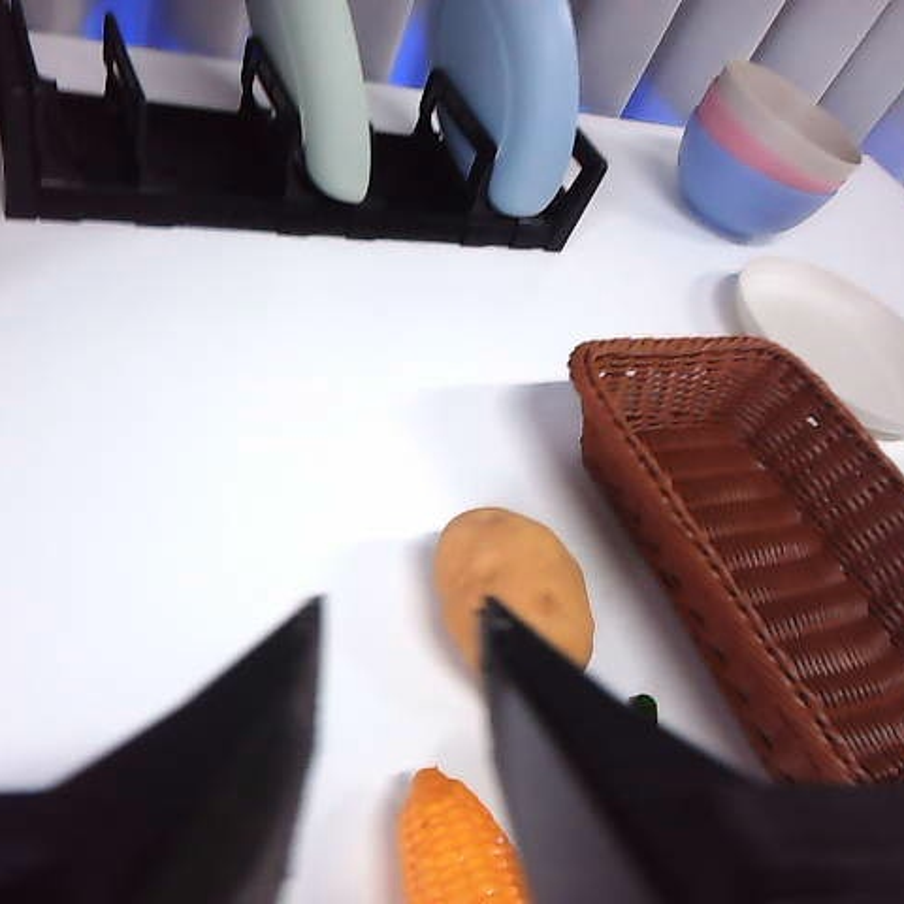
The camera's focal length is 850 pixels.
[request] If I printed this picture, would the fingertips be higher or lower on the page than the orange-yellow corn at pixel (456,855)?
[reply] higher
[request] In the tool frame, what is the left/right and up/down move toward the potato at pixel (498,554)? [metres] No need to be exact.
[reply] right 0.04 metres, down 0.10 metres
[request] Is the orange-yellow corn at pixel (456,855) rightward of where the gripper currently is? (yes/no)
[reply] yes
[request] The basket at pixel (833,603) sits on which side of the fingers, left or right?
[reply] right
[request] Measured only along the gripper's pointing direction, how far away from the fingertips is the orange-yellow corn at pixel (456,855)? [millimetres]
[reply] 105 millimetres
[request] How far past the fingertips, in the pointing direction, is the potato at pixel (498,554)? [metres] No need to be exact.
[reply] 0.21 metres
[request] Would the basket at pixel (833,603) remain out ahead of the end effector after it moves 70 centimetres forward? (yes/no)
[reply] no
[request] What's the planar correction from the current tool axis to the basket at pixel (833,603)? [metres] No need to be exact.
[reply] right 0.24 metres, down 0.17 metres
